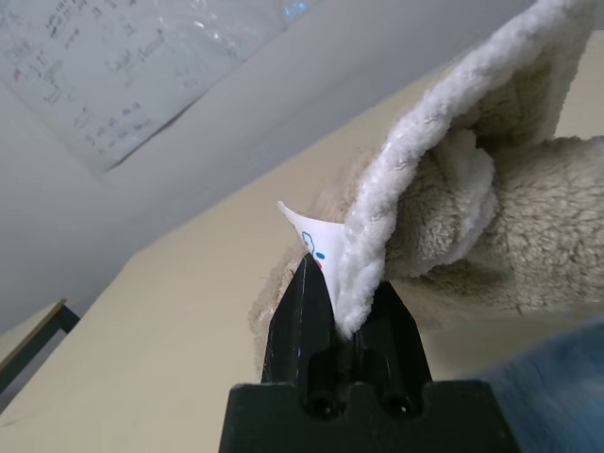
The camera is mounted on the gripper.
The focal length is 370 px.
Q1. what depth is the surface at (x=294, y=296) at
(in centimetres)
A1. about 9.7 centimetres

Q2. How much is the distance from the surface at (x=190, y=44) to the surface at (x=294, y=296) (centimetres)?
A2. about 115.6 centimetres

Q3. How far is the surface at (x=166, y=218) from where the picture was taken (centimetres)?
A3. about 143.5 centimetres

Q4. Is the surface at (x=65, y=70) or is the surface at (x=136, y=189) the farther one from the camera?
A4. the surface at (x=136, y=189)

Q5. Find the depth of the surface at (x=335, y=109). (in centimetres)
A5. about 109.9 centimetres

